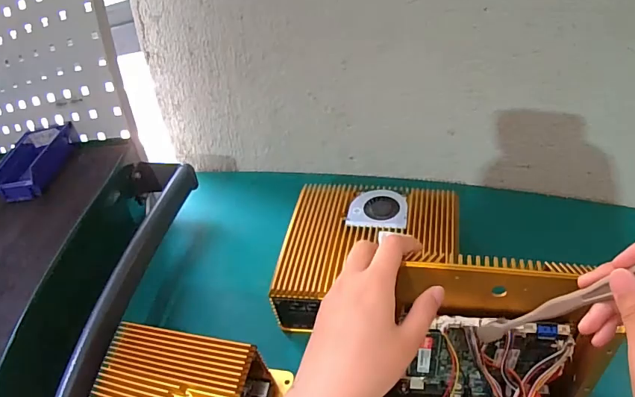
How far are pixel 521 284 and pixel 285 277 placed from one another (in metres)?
0.229

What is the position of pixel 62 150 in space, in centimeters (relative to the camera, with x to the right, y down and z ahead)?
(-37.7, -9.2, 60.1)

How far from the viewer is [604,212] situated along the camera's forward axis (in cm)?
58.6

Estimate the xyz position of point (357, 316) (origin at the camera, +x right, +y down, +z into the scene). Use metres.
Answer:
(0.023, 0.070, 0.269)

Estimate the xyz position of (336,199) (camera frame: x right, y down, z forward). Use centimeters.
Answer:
(2.1, 0.2, 51.8)

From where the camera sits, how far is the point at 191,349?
1.301ft

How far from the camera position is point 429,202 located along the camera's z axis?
0.502 meters

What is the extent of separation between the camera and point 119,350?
41.1 cm

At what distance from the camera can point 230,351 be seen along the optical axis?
39.0cm

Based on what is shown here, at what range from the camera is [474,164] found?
604 millimetres

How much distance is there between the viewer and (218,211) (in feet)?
2.103

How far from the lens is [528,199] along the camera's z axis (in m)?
0.614

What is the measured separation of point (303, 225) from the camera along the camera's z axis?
1.623 feet
